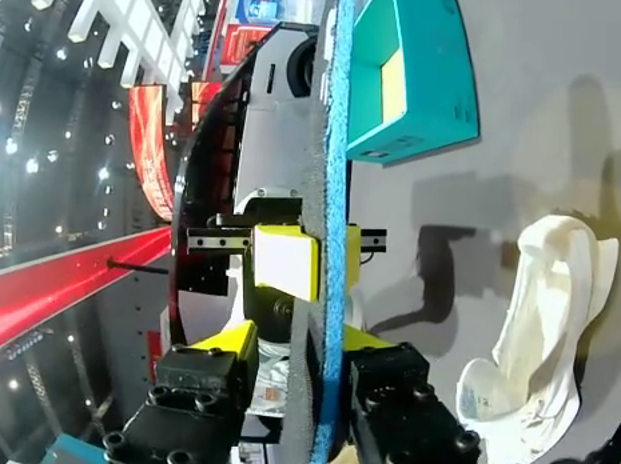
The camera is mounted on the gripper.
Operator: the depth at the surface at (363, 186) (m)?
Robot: 0.85 metres
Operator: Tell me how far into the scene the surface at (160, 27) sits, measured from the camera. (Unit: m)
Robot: 5.25 metres
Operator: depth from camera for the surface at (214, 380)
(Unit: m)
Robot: 0.07 metres
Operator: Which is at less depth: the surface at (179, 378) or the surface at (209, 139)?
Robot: The surface at (179, 378)
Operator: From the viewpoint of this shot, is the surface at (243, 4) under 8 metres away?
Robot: Yes
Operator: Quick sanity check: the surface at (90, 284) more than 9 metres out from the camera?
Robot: No
